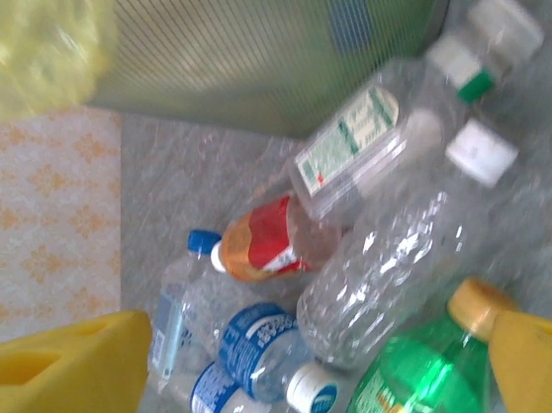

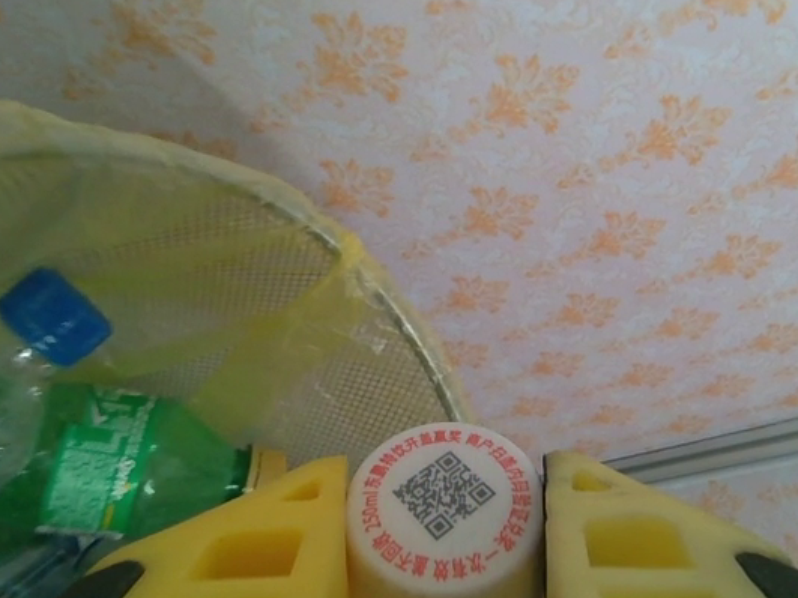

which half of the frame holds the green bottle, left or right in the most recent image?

left

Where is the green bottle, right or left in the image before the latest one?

right

